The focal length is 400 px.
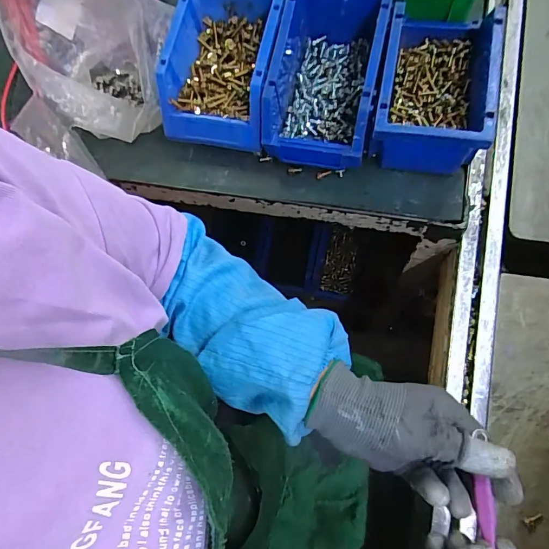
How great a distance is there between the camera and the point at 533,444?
0.353 m

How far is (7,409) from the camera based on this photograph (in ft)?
0.530

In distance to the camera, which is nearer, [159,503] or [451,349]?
[159,503]

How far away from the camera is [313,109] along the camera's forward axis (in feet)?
1.496

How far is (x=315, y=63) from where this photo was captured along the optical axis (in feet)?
1.549

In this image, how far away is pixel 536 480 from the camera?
0.345 m

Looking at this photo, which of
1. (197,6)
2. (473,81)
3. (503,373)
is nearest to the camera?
(503,373)

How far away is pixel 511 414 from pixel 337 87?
1.250 ft

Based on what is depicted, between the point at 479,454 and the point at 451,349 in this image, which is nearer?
the point at 479,454

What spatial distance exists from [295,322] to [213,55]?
336 millimetres

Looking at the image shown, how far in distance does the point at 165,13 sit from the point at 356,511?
61.2cm

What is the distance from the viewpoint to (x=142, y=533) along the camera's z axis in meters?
0.205

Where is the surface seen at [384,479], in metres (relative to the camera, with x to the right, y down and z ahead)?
(0.192, 0.358, 0.665)

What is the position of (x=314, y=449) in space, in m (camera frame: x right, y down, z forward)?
(0.051, 0.220, 0.485)

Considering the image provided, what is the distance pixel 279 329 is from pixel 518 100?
397 millimetres

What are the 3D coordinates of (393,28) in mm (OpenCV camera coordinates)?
(113, -230, 400)

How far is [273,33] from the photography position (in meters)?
0.418

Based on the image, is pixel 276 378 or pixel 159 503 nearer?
pixel 159 503

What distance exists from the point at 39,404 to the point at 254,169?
0.342 m

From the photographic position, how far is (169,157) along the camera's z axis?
47.9 centimetres

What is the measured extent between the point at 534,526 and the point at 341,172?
37.9cm

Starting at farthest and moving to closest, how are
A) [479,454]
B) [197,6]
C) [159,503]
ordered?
[197,6] → [479,454] → [159,503]

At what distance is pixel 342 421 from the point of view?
0.920 feet
